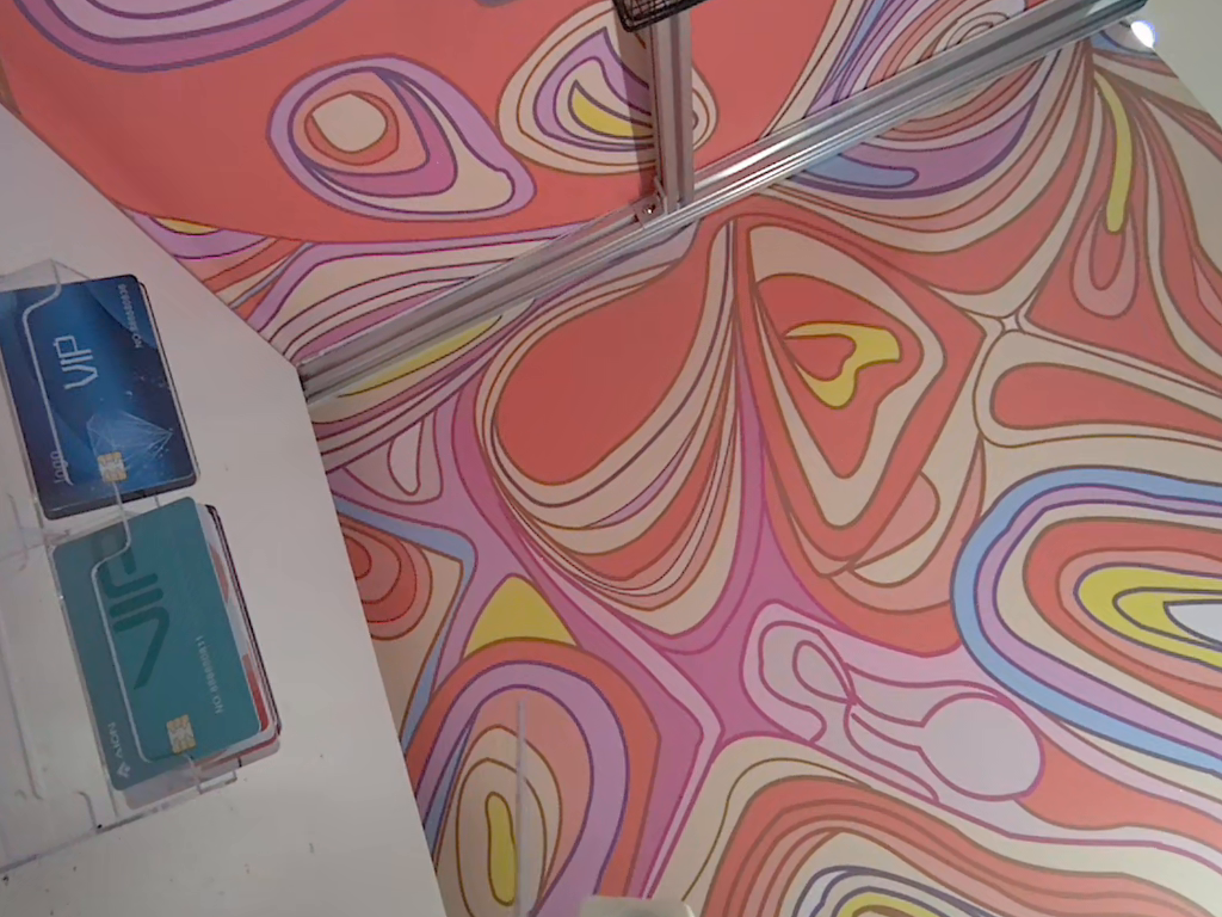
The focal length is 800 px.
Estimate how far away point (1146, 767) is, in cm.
66.1
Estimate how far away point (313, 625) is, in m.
0.660
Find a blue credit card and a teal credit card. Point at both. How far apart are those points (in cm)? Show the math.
Blue credit card: pixel (88, 376), depth: about 31.5 cm
Teal credit card: pixel (143, 590), depth: about 29.3 cm
Gap across the image: about 8.3 cm
Depth gap = 31.5 - 29.3 = 2.2 cm
Distance = sqrt(gap across the image^2 + depth gap^2) = sqrt(8.3^2 + 2.2^2) = 8.6 cm
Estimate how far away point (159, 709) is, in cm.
28.4
